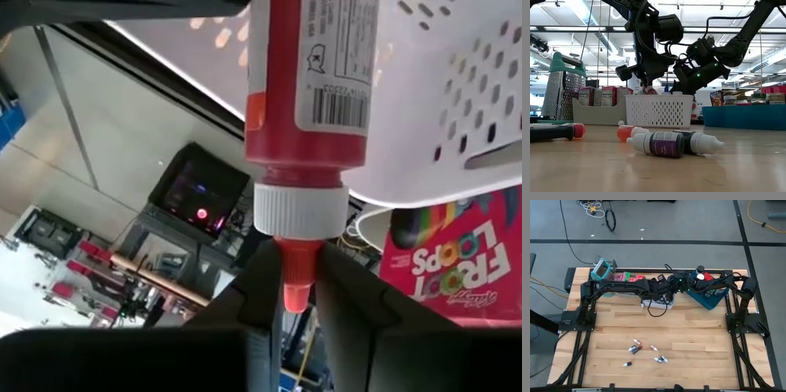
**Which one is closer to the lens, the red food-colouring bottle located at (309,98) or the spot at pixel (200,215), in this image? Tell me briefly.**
The red food-colouring bottle located at (309,98) is closer.

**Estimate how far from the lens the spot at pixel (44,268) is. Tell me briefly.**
Close to 4.52 metres.

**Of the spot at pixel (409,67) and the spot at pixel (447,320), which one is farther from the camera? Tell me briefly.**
The spot at pixel (409,67) is the farther one.

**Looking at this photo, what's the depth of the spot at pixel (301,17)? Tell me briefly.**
Close to 0.08 metres.

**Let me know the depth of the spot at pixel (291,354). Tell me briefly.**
Roughly 2.59 metres from the viewpoint.

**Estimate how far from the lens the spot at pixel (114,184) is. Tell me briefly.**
It's about 3.79 metres away.

